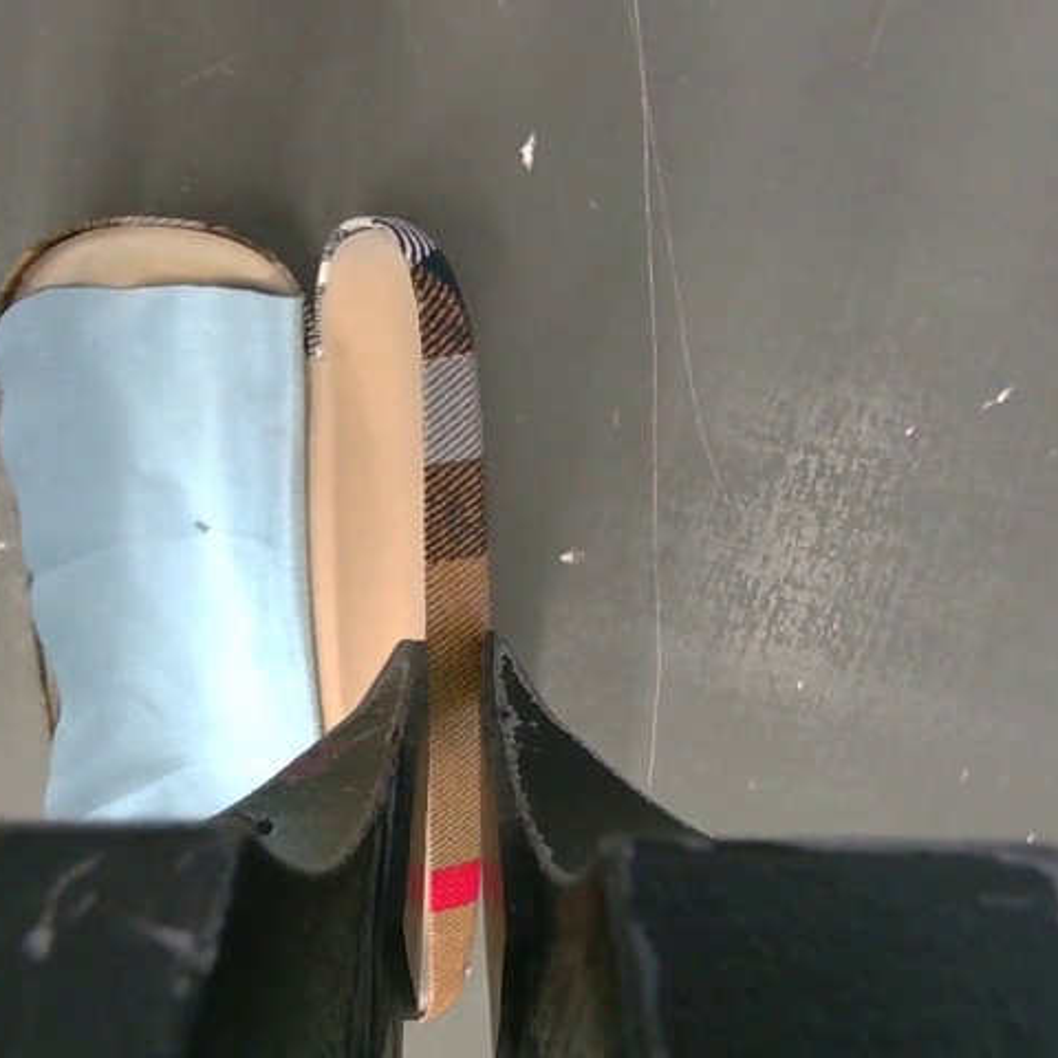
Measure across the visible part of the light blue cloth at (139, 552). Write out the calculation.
Physical span ≈ 5.6 cm
Opposite edges: (26, 557), (304, 545)
Span in the image = √((304 − 26)² + (557 − 545)²) = 278 px
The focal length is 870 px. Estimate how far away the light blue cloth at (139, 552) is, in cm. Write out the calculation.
Distance from the camera = focal length × physical span / span in the image = 870 × 5.6 / 278 = 17.5 cm
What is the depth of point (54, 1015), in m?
0.029
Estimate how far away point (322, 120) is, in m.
0.182
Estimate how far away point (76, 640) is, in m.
0.180
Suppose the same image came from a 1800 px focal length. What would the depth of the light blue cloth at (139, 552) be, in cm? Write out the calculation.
Distance from the camera = focal length × physical span / span in the image = 1800 × 5.6 / 278 = 36.3 cm
